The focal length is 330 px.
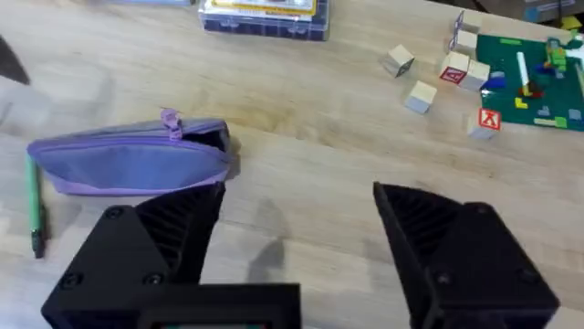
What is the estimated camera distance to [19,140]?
1.463 ft

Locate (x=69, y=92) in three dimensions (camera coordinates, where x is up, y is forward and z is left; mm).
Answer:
(96, 476, 324)

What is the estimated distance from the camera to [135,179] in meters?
0.391

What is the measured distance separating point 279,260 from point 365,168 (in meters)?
0.167

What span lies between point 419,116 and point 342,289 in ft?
0.880

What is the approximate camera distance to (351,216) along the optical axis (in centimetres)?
43.1

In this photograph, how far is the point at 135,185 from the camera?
401 millimetres

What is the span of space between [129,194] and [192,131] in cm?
13.0

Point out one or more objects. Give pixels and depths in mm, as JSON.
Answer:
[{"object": "pen", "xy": [34, 206], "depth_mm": 406}, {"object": "bag", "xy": [128, 164], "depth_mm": 372}]

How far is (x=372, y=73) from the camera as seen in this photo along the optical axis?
1.691 feet

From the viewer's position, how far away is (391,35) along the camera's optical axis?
545mm

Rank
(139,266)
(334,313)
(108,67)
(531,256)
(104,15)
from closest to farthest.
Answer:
(139,266)
(334,313)
(531,256)
(108,67)
(104,15)

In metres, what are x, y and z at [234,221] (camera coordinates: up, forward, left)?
(-0.078, 0.421, 0.078)

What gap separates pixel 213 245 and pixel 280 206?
96 millimetres

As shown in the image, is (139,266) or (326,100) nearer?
(139,266)

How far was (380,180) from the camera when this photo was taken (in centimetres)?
45.1

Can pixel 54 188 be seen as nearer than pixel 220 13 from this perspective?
Yes

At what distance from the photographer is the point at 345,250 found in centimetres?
41.4
